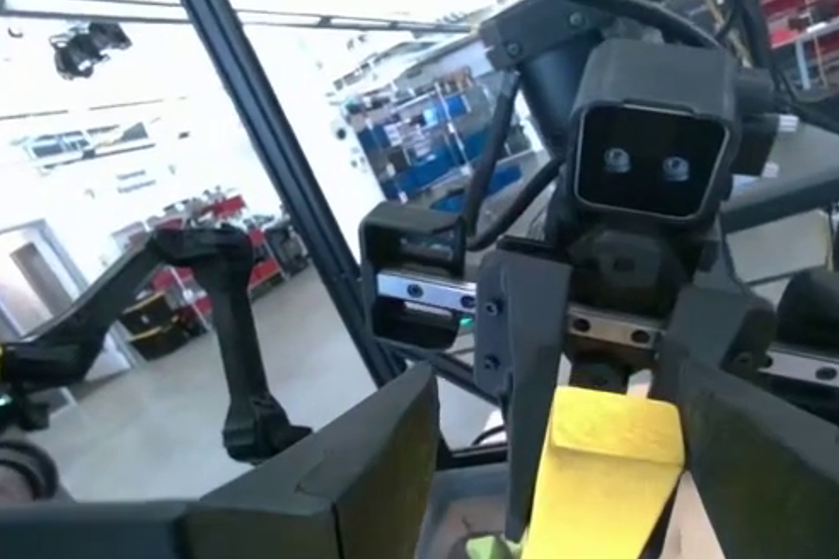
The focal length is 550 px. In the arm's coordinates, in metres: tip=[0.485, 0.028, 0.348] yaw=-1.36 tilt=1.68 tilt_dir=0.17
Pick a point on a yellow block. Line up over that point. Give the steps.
Yellow block: at (611, 452)
Where the gripper would land: (560, 396)
Offset right in the picture: about 0.006 m
Offset up in the picture: about -0.012 m
Picture right, in the arm's axes = (cos(yaw), sin(yaw)) = (cos(-1.36), sin(-1.36)) = (0.209, -0.978)
Picture up, in the arm's axes = (-sin(yaw), cos(yaw)) = (0.978, 0.209)
Move = offset right * picture right + offset up * picture up = 0.006 * (0.209, -0.978) + (-0.012) * (0.978, 0.209) = (-0.010, -0.008) m
New position = tip + move = (0.485, 0.028) + (-0.010, -0.008) = (0.475, 0.020) m
Distance to move = sqrt((-0.010)^2 + (-0.008)^2) = 0.013 m
Lined up before moving (within 0.02 m)? 0.013 < 0.02, so yes
